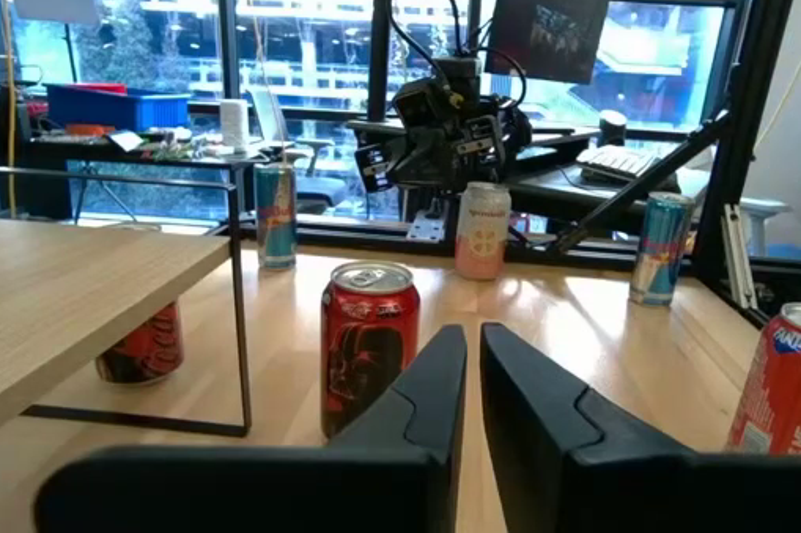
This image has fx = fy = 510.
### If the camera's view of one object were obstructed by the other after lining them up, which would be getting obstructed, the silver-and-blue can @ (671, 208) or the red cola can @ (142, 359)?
The silver-and-blue can

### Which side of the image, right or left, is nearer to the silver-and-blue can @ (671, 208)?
Right

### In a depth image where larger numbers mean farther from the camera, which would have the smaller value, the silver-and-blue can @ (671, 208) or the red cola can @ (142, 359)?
The red cola can

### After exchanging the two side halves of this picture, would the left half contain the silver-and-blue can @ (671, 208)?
Yes

